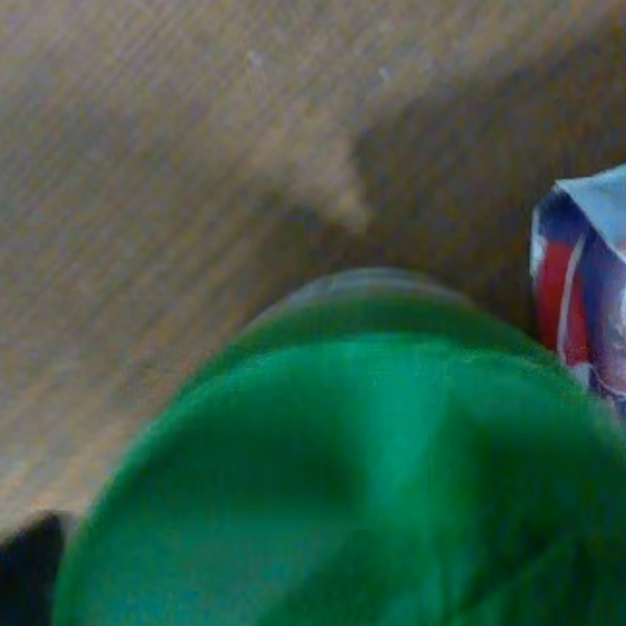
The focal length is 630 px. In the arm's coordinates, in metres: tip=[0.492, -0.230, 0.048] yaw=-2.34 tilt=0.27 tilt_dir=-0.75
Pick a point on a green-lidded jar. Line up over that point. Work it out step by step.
Green-lidded jar: pixel (380, 505)
Spot straight below the gripper: (359, 548)
Gap right in the image ~ 0.003 m
Gap up in the image ~ 0.020 m
Image right, in the arm's axes = (cos(yaw), sin(yaw)) = (cos(-2.34), sin(-2.34)) = (-0.696, -0.718)
Image up, in the arm's axes = (-sin(yaw), cos(yaw)) = (0.718, -0.696)
Move = gap right * image right + gap up * image up = 0.003 * (-0.696, -0.718) + 0.020 * (0.718, -0.696) = (0.012, -0.016) m
Target = tip + move = (0.492, -0.230) + (0.012, -0.016) = (0.504, -0.246) m
Length of the move = sqrt(0.012**2 + (-0.016)**2) = 0.02000 m
Lined up to begin with (within 0.02 m)? 0.02000 >= 0.02, so no
